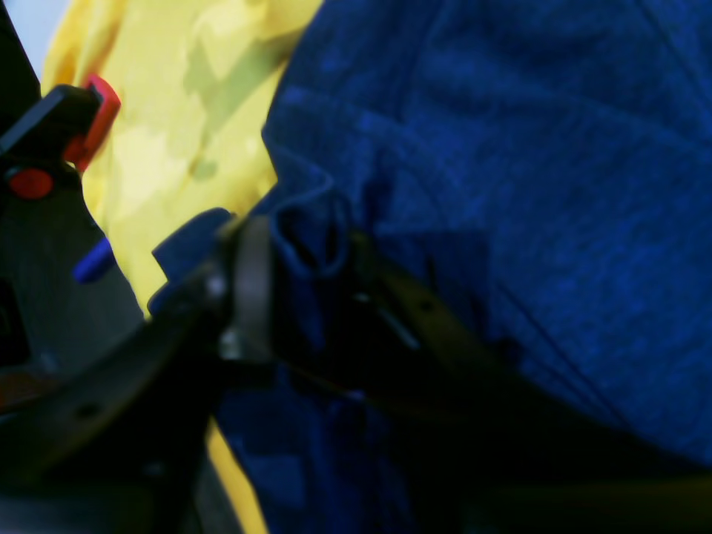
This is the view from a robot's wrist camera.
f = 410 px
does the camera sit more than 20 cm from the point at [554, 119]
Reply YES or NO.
NO
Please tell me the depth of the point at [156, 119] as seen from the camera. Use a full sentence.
The picture puts the point at [156, 119] at a depth of 18.2 cm.
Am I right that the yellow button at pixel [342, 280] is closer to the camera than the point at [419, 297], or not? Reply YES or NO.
I can't tell, because I don't see any yellow button.
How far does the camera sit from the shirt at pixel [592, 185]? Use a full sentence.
The picture puts the shirt at pixel [592, 185] at a depth of 11.0 cm.
